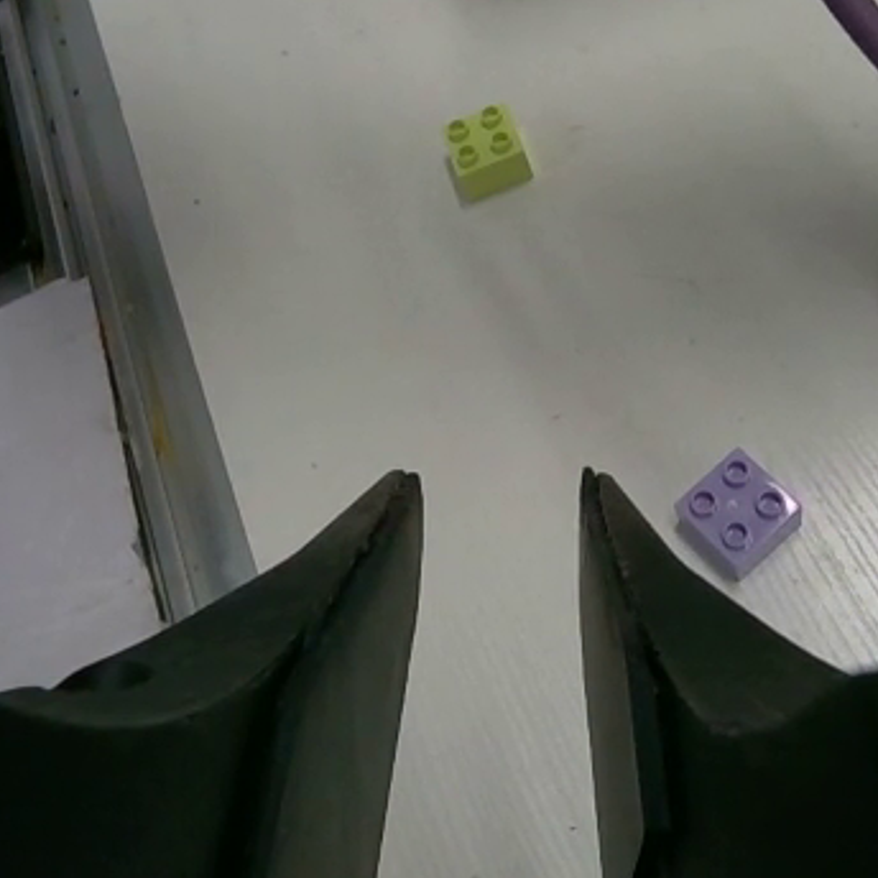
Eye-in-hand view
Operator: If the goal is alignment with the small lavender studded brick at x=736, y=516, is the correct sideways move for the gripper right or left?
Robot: right
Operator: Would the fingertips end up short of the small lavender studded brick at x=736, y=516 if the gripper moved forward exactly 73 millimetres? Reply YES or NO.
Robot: YES.
